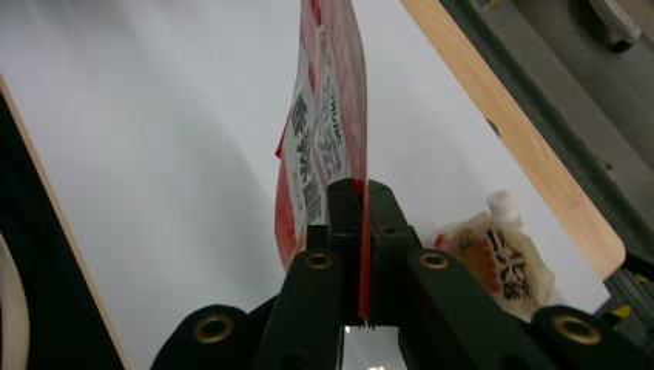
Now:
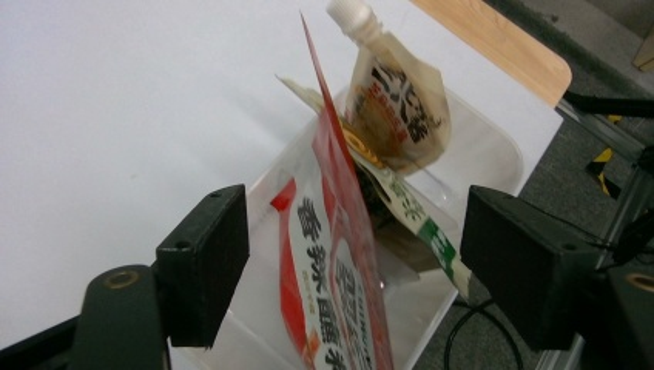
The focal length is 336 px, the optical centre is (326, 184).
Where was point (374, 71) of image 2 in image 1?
[489, 231]
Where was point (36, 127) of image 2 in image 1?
[208, 162]
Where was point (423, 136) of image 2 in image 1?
[515, 298]
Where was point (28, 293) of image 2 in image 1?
[165, 293]
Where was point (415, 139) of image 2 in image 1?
[507, 296]
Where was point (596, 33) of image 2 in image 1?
[644, 192]
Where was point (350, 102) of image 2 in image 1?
[453, 235]
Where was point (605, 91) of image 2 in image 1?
[639, 250]
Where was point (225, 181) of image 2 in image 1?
hidden
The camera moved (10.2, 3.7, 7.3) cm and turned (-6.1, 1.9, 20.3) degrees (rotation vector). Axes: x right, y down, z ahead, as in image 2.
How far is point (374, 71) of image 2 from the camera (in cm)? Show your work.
Match in image 1: (489, 231)
Lens distortion: small
With the camera's turn undone = (489, 231) rotated by (6.1, -1.9, -20.3) degrees = (475, 139)
Shift in x = 475 - 374 = 101 px
Pixels from centre = 475 - 326 = 149 px
Depth = (focal length * move right - pixels from centre * move ahead) / shift = (336 * 10.2 - 149 * 7.3) / 101 = (3427.2 - 1087.7) / 101 = 2339.5 / 101 = 23.2 cm
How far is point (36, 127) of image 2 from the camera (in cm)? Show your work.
Match in image 1: (208, 162)
Lens distortion: small
With the camera's turn undone = (208, 162) rotated by (6.1, -1.9, -20.3) degrees = (188, 171)
Shift in x = 188 - 36 = 152 px
Pixels from centre = 188 - 326 = -138 px
Depth = (focal length * move right - pixels from centre * move ahead) / shift = (336 * 10.2 - (-138) * 7.3) / 152 = (3427.2 - (-1007.4)) / 152 = 4434.6 / 152 = 29.2 cm
